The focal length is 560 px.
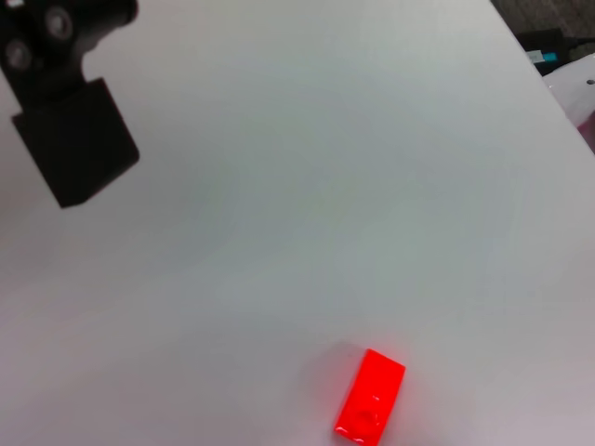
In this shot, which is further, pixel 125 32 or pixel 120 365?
pixel 125 32

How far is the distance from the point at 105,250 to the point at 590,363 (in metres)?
0.191

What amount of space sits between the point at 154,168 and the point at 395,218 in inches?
3.98

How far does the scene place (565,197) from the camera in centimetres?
22.7

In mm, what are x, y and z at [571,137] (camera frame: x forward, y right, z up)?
(233, 114, 37)

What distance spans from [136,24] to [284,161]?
92 mm

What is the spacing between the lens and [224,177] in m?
0.234

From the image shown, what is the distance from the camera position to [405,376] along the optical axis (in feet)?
0.697

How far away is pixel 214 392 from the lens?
8.40 inches

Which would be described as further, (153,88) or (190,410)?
(153,88)

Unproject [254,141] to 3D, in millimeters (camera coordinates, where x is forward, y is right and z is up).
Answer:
(237, -15, 36)

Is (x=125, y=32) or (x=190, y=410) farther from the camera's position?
(x=125, y=32)

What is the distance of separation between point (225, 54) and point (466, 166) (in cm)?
11.3

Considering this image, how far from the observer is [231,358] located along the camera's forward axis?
0.216m

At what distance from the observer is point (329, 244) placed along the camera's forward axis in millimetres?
225

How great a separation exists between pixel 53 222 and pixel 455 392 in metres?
0.170

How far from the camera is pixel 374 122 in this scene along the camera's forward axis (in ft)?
0.777

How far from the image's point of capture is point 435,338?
215mm

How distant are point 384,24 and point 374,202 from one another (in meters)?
0.080

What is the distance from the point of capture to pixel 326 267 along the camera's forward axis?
0.732 ft

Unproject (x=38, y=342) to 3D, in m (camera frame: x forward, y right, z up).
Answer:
(0.221, -0.097, -0.045)
